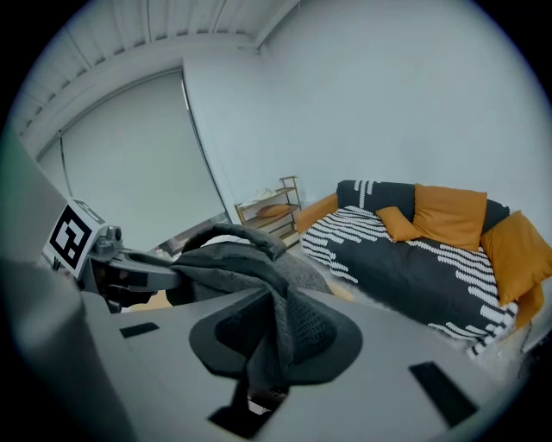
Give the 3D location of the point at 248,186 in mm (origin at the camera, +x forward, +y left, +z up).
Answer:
(1666, 367, 459)

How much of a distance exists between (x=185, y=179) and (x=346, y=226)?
1.898 metres

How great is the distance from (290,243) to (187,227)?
4.719 ft

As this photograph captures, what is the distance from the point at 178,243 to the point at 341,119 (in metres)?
2.610

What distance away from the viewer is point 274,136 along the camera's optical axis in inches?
66.76

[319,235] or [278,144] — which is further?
[278,144]

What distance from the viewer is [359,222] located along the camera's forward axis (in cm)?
109.4

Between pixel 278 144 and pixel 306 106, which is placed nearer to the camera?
pixel 306 106

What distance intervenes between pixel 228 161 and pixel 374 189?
5.349 ft

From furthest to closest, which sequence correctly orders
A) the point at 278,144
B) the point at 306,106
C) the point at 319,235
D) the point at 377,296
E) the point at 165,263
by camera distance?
1. the point at 278,144
2. the point at 306,106
3. the point at 319,235
4. the point at 377,296
5. the point at 165,263

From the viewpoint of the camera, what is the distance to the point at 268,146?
5.517 feet

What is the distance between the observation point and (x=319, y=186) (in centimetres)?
177.4

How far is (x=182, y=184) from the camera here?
4.684 ft

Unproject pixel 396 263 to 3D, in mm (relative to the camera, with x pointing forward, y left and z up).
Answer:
(608, -715, -255)

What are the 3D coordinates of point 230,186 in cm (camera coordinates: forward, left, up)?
(154.3, 56.9, 42.2)

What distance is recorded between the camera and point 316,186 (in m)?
1.818

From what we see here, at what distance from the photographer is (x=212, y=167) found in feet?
4.612

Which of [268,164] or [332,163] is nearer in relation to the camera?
[332,163]

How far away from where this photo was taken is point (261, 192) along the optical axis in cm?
150.7

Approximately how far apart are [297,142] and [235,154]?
0.906m

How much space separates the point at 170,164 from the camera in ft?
4.199

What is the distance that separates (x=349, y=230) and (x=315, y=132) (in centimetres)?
126.3

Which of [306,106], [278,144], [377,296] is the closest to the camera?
[377,296]
